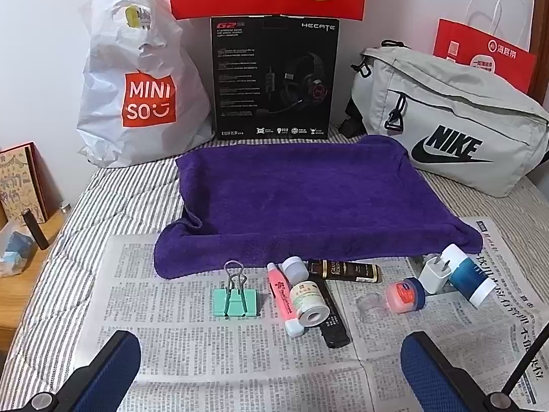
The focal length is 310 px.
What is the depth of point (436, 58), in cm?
42.0
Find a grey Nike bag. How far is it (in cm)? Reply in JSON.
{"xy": [453, 125], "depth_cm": 42.2}
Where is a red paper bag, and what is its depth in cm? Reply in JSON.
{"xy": [484, 54], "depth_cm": 42.3}
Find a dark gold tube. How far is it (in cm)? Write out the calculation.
Location: (346, 271)
Edge pixels: (309, 269), (381, 274)
Size in the image = sqrt((381 - 309)**2 + (274 - 269)**2) = 72 px
Physical size ~ 7.9 cm
Distance = focal length * physical size / size in the image = 310 * 7.9 / 72 = 34.0 cm
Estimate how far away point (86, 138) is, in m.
0.461
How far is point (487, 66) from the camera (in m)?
0.438
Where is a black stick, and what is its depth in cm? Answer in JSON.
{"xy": [334, 324], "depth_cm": 27.8}
